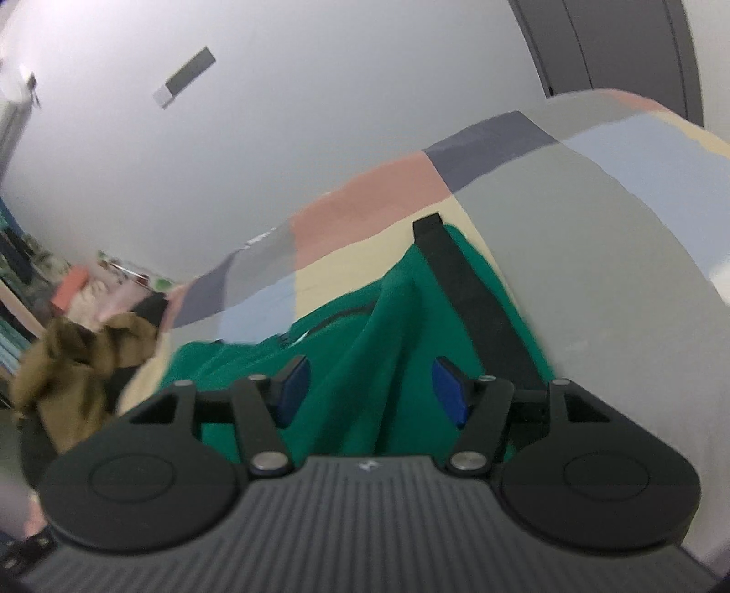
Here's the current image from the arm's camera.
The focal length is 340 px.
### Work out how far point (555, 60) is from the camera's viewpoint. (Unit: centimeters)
96.3 centimeters.

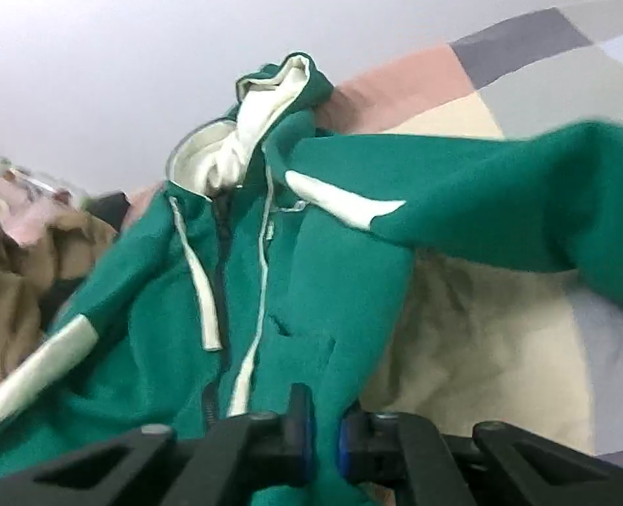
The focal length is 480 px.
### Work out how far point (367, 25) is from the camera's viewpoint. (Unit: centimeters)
148.9 centimeters.

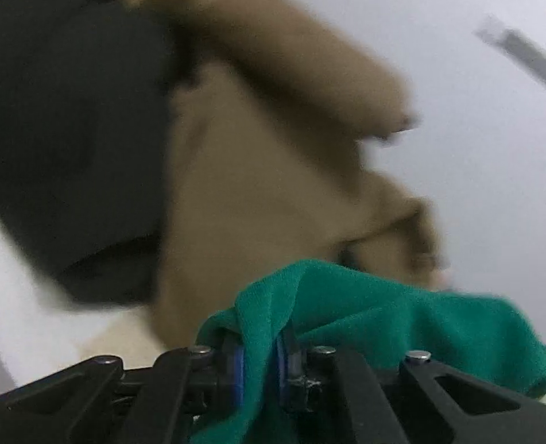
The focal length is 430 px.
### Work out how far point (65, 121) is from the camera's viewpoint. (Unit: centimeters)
27.8 centimeters.

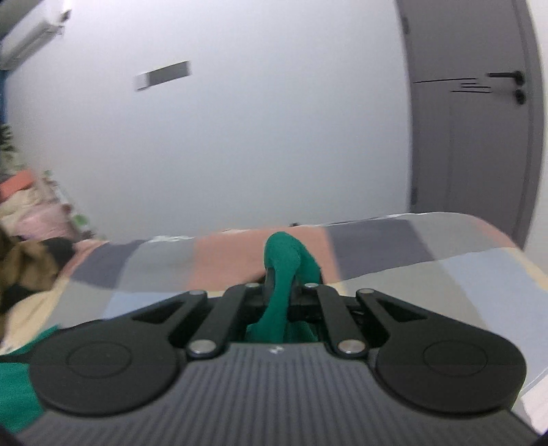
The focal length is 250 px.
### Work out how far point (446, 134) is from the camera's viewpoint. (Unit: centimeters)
95.3 centimeters.

